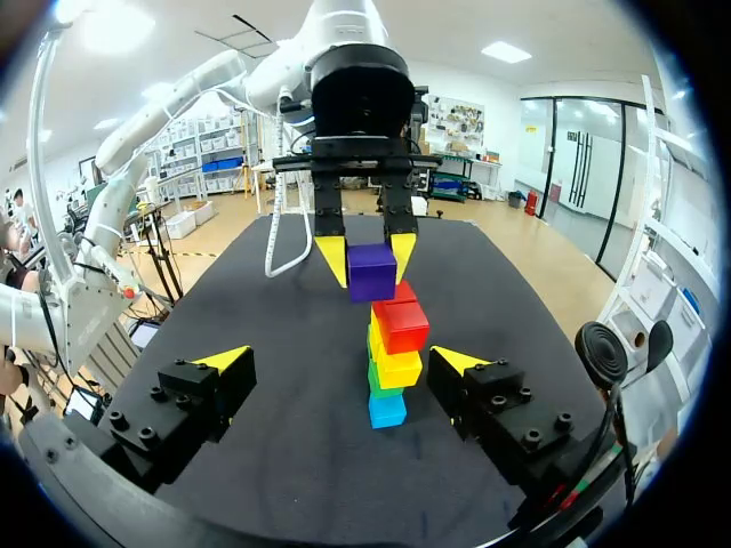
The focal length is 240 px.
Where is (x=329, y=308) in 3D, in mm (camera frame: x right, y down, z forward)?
(-31, 65, 360)

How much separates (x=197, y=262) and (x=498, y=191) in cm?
502.5

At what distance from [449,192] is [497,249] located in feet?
11.971

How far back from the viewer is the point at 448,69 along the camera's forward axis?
120.04 inches

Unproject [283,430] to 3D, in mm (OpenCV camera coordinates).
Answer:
(-66, 165, 194)

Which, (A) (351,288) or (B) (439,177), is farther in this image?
(B) (439,177)

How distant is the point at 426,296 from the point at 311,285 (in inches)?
7.71

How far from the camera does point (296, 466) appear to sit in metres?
0.161

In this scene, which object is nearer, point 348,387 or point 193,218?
point 348,387

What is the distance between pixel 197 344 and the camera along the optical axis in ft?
0.920

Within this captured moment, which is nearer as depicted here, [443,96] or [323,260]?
[323,260]

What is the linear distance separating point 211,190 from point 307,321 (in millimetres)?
4926

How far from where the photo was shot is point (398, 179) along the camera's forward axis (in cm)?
18.1

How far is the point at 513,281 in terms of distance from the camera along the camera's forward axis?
0.414 meters

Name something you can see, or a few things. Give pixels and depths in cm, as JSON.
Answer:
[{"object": "red cube", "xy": [400, 325], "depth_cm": 17.2}, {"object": "purple cube", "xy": [371, 273], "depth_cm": 15.2}]

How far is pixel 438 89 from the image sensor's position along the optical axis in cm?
331.2

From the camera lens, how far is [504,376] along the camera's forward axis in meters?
0.060

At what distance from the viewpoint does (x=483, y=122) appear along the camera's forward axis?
11.510 ft
